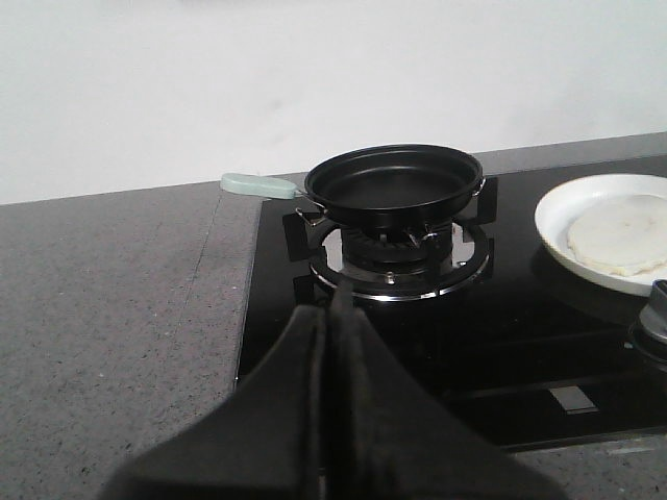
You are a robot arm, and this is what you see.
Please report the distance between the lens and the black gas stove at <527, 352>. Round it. Maybe 38 cm.
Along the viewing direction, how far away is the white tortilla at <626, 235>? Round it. The camera is 46 cm from the white tortilla at <626, 235>.
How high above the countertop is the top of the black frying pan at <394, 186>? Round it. Its top is 9 cm up.
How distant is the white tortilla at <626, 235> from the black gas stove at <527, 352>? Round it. Looks like 17 cm.
